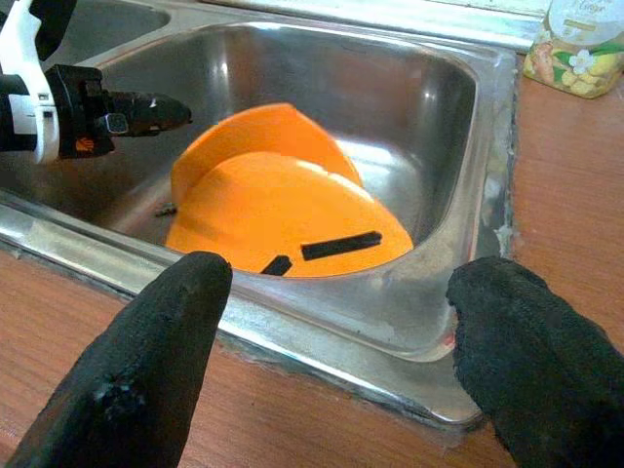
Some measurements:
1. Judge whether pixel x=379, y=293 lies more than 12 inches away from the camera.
no
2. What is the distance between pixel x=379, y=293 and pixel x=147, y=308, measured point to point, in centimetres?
about 10.9 centimetres
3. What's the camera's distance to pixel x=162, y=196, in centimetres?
about 46.1 centimetres
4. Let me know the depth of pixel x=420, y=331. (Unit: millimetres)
about 149 millimetres
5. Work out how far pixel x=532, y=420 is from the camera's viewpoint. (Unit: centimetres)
about 7.0 centimetres
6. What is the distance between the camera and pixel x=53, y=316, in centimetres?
about 15.8 centimetres
